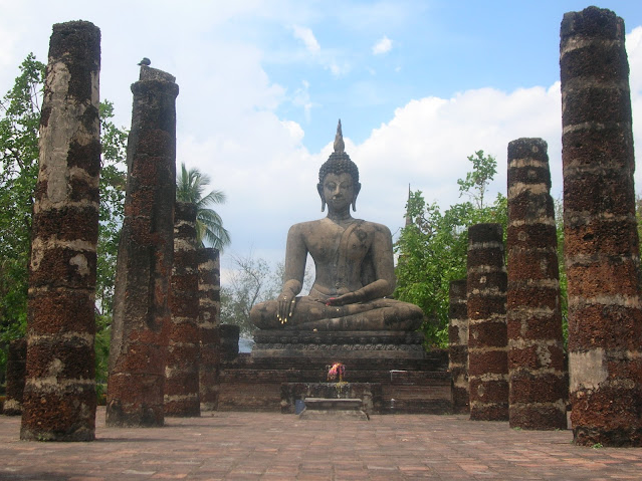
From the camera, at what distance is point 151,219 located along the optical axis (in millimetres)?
12374

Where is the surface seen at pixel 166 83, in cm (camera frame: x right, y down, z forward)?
(-222, -225, 1305)

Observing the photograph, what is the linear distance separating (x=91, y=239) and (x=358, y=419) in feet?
19.2

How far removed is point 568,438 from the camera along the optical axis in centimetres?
1083

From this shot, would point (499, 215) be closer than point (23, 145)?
No

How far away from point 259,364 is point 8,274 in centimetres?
774

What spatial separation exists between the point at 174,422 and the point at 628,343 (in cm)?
717

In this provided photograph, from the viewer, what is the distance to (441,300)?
101ft

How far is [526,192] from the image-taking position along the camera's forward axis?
43.8ft

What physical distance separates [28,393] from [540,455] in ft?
17.4

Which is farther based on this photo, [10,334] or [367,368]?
[10,334]

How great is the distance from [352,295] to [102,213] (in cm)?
758

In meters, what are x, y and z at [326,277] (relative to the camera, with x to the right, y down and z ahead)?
(0.12, 0.88, 21.52)

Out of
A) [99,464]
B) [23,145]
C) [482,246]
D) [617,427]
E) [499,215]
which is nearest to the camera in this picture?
[99,464]

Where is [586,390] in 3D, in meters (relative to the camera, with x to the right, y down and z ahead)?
(2.79, 1.57, 9.55)

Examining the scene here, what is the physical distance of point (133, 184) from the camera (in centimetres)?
1261

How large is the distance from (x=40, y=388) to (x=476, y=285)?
8756mm

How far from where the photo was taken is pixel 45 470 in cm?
686

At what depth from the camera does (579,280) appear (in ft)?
32.0

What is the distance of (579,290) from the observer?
32.0 feet

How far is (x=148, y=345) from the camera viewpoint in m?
12.1

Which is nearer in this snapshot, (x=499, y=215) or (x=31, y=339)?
(x=31, y=339)

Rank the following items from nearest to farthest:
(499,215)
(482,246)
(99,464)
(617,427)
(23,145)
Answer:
(99,464)
(617,427)
(482,246)
(23,145)
(499,215)
